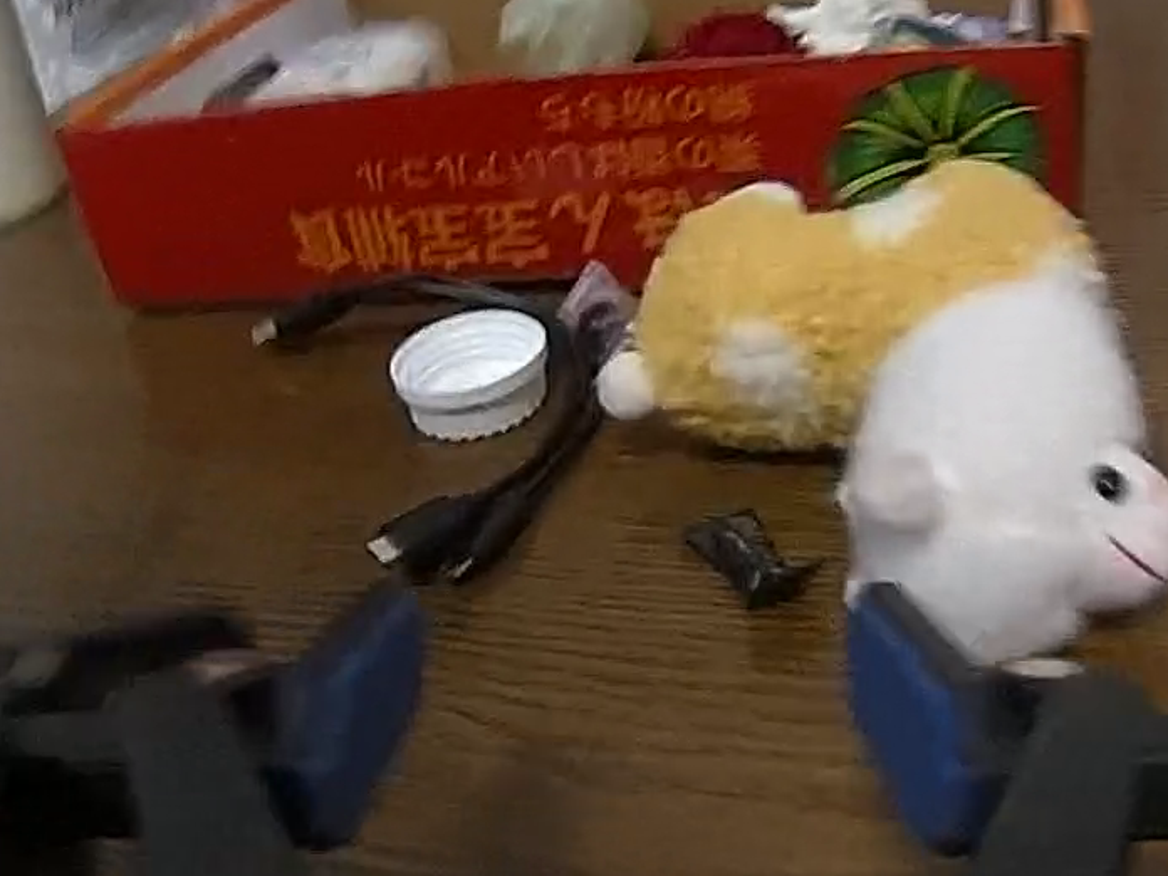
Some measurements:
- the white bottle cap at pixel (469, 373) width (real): 3.9 centimetres
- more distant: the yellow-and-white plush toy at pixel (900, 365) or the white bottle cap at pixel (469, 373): The white bottle cap
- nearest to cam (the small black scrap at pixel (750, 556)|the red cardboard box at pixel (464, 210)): The small black scrap
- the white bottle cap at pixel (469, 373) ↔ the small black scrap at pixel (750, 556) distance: 9.9 centimetres
